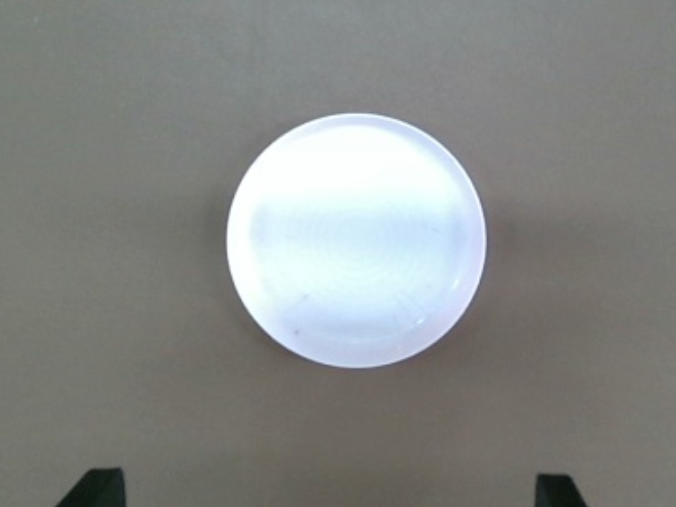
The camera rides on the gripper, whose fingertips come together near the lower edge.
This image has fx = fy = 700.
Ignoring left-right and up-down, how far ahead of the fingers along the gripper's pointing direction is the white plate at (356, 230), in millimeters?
Approx. 352 millimeters.

